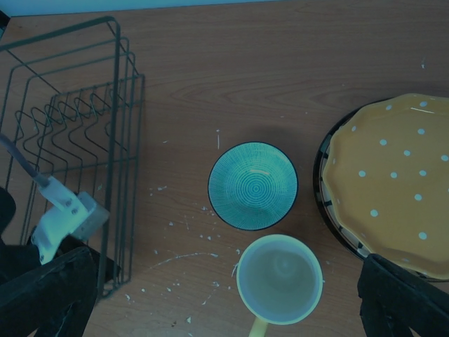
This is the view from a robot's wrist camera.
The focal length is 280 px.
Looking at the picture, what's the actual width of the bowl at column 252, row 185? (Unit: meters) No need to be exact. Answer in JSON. {"result_m": 0.11}
